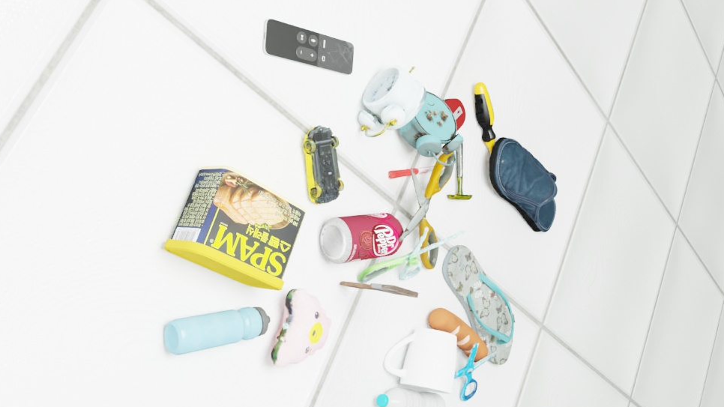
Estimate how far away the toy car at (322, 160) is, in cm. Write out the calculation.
Opposite edges: (318, 125), (326, 203)
Actual span across the view ≈ 10.4 cm
Span in the image = √((326 − 318)² + (203 − 125)²) = 78 px
Focal length ≈ 690 px
Distance from the camera = focal length × actual span ÷ span in the image = 690 × 10.4 ÷ 78 = 92.0 cm
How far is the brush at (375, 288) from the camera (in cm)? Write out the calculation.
Opposite edges: (341, 281), (418, 294)
Actual span across the view ≈ 10.4 cm
Span in the image = √((418 − 341)² + (294 − 281)²) = 78 px
Distance from the camera = focal length × actual span ÷ span in the image = 690 × 10.4 ÷ 78 = 92.0 cm
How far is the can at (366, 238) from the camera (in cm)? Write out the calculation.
Opposite edges: (319, 241), (403, 231)
Actual span across the view ≈ 11.8 cm
Span in the image = √((403 − 319)² + (241 − 231)²) = 85 px
Distance from the camera = focal length × actual span ÷ span in the image = 690 × 11.8 ÷ 85 = 95.8 cm
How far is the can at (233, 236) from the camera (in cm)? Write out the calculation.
Opposite edges: (183, 205), (292, 251)
Actual span across the view ≈ 13.8 cm
Span in the image = √((292 − 183)² + (251 − 205)²) = 118 px
Distance from the camera = focal length × actual span ÷ span in the image = 690 × 13.8 ÷ 118 = 80.7 cm
